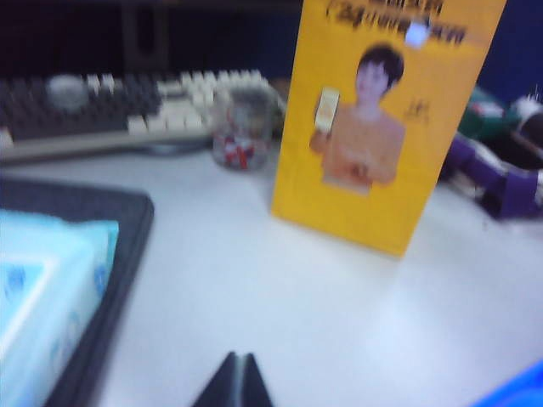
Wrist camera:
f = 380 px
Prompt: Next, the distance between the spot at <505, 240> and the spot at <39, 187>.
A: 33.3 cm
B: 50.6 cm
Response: B

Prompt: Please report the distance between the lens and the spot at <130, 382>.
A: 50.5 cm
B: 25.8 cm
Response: B

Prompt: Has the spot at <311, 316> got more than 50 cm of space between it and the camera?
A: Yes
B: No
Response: B

